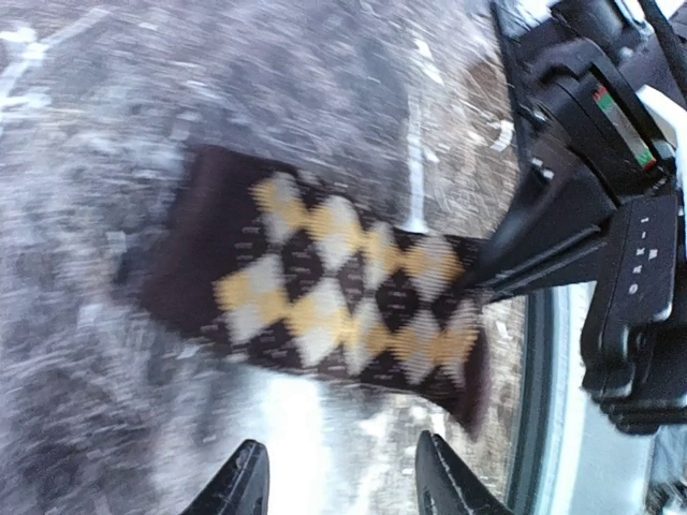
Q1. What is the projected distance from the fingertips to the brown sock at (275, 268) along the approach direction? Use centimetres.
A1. 6.2

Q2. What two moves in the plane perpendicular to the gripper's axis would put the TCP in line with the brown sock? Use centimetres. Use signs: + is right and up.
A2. [-2.4, 2.5]

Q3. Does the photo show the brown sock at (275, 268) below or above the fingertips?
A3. above

